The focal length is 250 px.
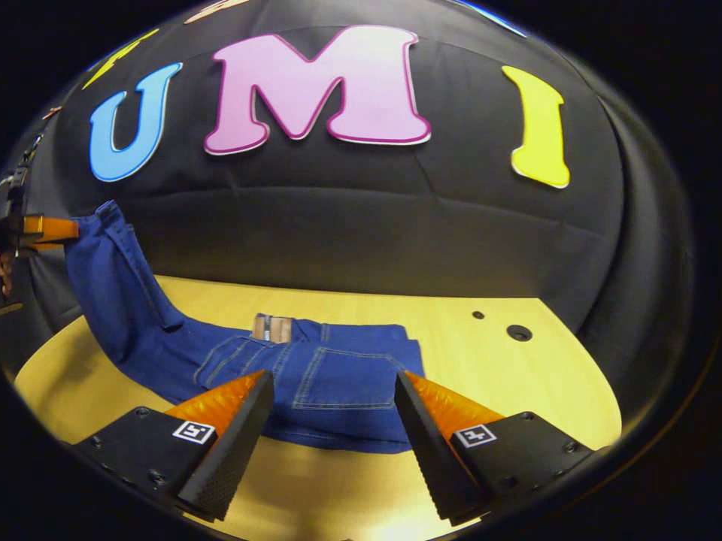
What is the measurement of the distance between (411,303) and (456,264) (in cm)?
13.4

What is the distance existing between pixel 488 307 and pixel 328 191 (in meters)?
0.43

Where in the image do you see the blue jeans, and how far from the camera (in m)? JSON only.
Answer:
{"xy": [333, 376], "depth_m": 0.280}

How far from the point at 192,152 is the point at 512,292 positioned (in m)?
0.79

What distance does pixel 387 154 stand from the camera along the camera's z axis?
1.145 ft

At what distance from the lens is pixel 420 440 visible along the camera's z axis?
0.09 meters

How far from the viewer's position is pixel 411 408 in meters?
0.11

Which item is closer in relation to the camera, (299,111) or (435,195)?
(299,111)

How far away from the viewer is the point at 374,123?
1.034 ft

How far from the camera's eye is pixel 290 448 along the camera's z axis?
0.19 metres

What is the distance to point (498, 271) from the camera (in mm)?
479

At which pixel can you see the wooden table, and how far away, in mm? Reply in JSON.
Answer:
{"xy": [491, 376], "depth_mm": 295}

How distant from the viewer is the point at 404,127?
12.52 inches

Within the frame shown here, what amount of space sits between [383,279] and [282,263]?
0.22m

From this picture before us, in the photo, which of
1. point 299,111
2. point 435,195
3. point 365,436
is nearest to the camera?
point 365,436

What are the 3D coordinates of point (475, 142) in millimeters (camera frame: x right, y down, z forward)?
(204, -248, 324)

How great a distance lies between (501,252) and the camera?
0.45 meters

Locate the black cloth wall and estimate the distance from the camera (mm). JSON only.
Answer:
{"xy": [378, 225], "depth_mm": 432}

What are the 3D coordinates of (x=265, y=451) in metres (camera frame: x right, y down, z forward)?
(-0.099, 0.230, 0.178)

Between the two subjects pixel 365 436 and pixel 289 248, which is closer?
pixel 365 436
